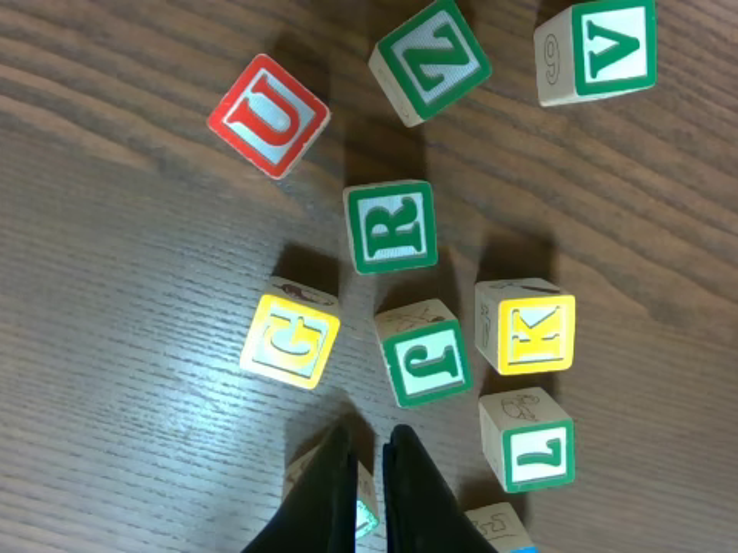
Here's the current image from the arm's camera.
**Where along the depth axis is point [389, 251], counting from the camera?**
About 18 centimeters

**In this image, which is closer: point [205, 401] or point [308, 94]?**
Point [308, 94]

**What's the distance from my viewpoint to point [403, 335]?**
About 19 centimeters

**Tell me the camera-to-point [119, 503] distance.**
About 22 centimeters

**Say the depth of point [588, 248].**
About 22 centimeters

